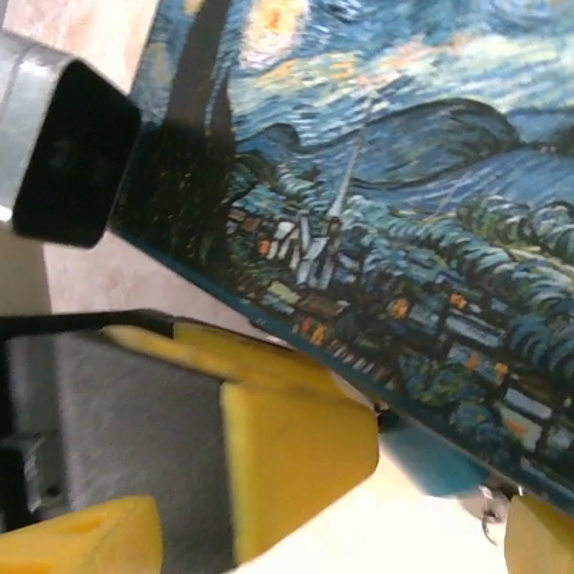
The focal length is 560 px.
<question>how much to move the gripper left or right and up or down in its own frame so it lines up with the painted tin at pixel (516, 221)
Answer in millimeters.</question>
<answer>26 mm to the right, 49 mm up</answer>
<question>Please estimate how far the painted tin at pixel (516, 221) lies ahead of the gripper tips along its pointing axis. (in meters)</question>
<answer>0.009 m</answer>
